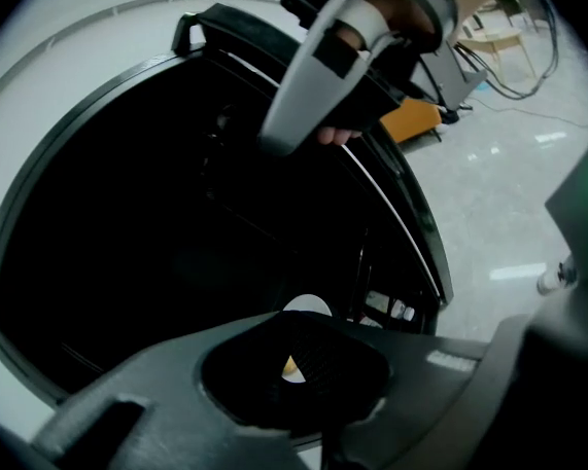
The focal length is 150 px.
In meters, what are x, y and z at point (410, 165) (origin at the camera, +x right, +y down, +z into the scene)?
(0.935, -0.559, 1.038)

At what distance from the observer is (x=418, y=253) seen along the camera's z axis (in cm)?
31.1

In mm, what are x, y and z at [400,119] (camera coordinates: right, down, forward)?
(823, -880, 914)

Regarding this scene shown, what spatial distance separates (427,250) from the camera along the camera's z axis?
29.7cm

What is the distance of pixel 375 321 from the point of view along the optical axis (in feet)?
1.540

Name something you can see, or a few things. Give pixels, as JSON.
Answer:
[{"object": "plate", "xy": [306, 306]}]

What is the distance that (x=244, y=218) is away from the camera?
41.0cm

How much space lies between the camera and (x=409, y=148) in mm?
1092

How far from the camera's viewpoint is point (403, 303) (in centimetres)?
44.4

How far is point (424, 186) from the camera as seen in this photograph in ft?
2.912

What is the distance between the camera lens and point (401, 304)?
1.453 feet
